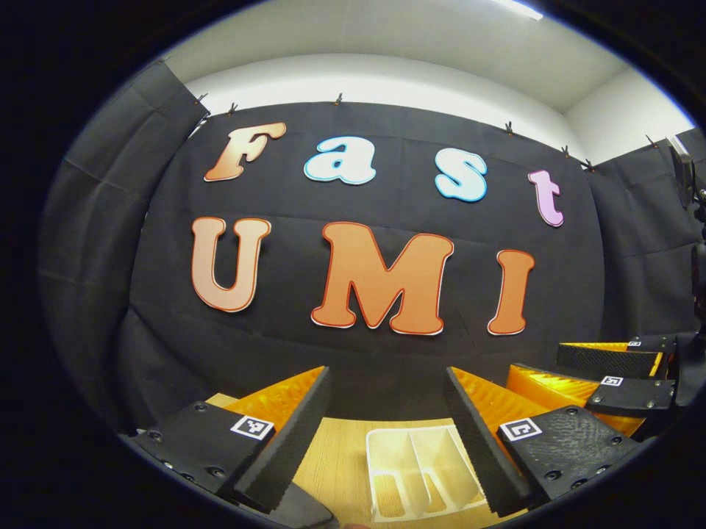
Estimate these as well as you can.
Prompt: i need the depth for pixel (254, 241)
Give it in inches.
Response: approx. 25.7 inches

Prompt: How far from the camera would you say pixel (465, 103) is in inches?
Response: approx. 27.7 inches

Prompt: Distance of pixel (460, 333) from the lens in inches?
Response: approx. 22.9 inches

Prompt: Camera-to-pixel (336, 184) range in inches?
Response: approx. 26.3 inches

Prompt: the depth at pixel (547, 250) in inches?
Response: approx. 23.9 inches

Prompt: Find the depth of pixel (394, 250). Give it in inches.
Response: approx. 24.7 inches

Prompt: From where this photo was taken, how far away is pixel (268, 275) in inches?
Response: approx. 25.6 inches

